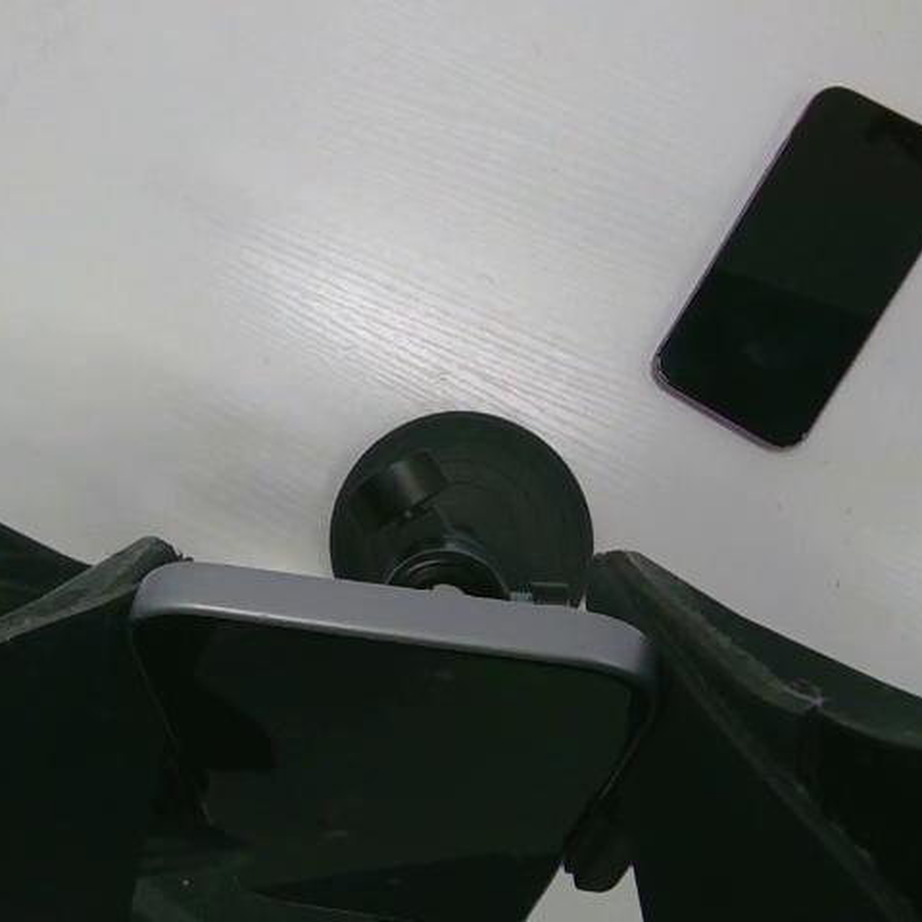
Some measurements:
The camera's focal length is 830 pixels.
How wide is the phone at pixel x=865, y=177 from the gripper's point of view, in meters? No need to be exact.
0.07m

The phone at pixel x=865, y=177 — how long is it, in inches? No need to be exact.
6in

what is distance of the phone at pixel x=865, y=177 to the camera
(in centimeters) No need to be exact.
34cm

